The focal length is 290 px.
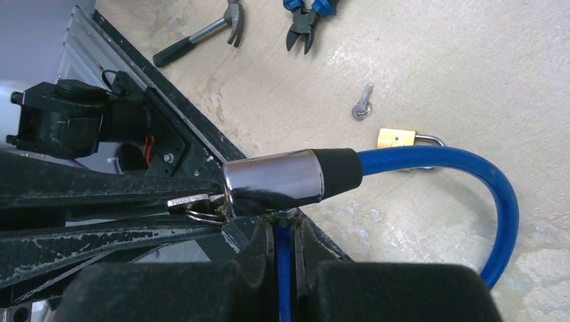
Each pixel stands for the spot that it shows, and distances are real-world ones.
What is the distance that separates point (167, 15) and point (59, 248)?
42.1 cm

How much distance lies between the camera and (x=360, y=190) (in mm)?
288

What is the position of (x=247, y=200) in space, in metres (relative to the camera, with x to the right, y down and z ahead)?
(-0.017, 0.014, 0.113)

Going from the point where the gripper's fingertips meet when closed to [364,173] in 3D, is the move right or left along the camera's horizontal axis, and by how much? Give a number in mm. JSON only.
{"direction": "right", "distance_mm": 35}

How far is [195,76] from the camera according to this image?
1.295ft

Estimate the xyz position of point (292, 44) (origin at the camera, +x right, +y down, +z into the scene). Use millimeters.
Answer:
(2, -126, 303)

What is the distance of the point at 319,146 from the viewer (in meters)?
0.308

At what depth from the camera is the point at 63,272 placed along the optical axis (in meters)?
0.105

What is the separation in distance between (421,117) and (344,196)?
0.104 metres

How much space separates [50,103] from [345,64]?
1.011ft

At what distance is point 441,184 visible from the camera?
0.251 meters

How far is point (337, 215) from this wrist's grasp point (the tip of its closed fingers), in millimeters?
164

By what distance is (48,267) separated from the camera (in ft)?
0.282

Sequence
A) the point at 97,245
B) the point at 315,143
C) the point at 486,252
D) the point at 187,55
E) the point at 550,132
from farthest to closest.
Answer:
the point at 187,55 → the point at 315,143 → the point at 486,252 → the point at 550,132 → the point at 97,245

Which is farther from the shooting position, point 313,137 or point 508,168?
point 313,137

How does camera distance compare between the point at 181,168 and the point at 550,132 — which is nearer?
the point at 550,132

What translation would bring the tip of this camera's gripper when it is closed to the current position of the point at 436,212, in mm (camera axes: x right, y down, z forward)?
(130, 15, 106)

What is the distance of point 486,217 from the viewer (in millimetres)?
236

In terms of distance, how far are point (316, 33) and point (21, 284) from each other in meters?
0.295

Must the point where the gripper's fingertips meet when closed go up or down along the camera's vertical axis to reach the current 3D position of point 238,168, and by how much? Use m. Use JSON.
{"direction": "up", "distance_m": 0.025}

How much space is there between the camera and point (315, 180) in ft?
0.391

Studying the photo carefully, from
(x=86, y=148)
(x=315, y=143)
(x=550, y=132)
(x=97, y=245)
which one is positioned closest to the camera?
(x=97, y=245)

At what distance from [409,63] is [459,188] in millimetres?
117

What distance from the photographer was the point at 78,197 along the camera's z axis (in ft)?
0.308

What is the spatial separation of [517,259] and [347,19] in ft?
0.842

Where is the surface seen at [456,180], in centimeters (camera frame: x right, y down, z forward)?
(14.1, 1.3, 24.5)
